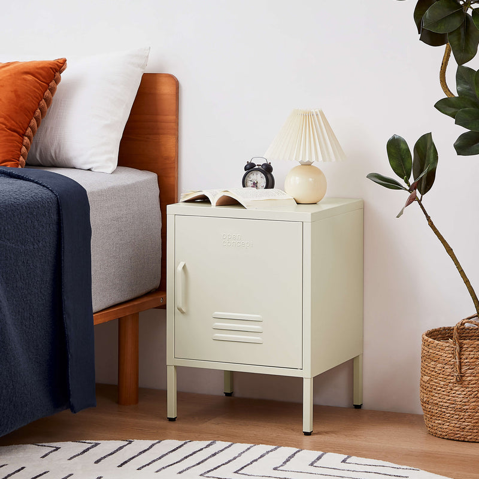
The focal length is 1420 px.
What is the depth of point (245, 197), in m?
3.805
